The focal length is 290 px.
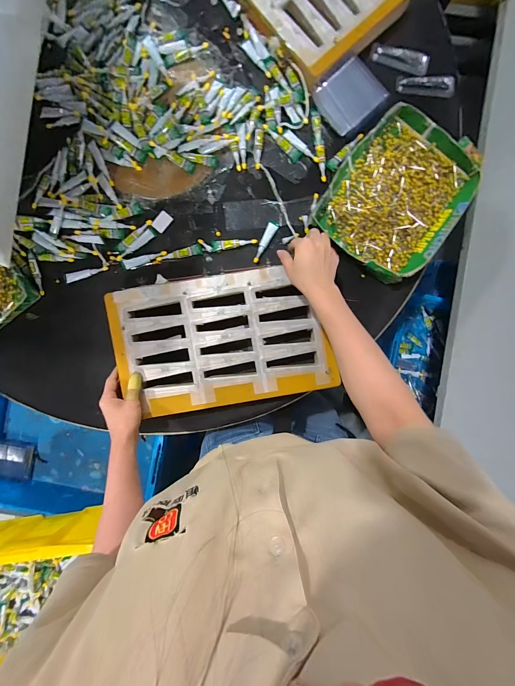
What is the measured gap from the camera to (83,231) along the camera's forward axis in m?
0.539

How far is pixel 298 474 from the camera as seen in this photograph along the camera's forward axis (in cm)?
25.2

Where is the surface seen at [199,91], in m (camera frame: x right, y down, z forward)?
(-0.104, -0.450, 0.521)

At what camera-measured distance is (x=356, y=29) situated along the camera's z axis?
0.501 m

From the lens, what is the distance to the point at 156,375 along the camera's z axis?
20.16 inches

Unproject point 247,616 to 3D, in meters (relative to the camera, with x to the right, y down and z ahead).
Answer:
(-0.006, 0.150, 0.159)

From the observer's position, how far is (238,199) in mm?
550

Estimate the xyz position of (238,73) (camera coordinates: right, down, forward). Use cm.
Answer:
(-3.5, -50.2, 54.1)

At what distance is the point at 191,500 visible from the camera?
242 mm

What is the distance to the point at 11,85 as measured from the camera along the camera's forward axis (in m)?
0.384

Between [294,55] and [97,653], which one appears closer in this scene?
[97,653]

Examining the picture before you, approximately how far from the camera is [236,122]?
527mm

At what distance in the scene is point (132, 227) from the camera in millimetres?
544

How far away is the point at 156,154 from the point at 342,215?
360 millimetres

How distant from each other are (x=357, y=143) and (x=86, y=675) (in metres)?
0.710

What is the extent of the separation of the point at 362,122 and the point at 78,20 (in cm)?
55.1

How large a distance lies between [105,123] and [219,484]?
2.065 feet

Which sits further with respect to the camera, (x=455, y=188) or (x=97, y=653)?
(x=455, y=188)

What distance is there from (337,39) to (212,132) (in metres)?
0.262

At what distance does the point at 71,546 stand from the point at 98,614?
0.564m
